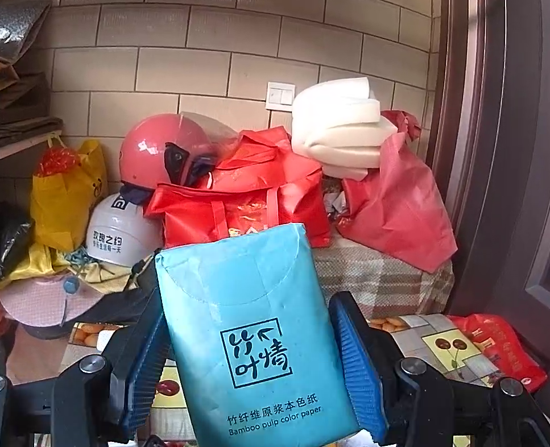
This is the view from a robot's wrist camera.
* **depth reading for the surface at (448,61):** 35.4 inches
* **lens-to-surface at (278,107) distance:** 40.2 inches
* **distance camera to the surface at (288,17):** 36.6 inches
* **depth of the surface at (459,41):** 33.2 inches
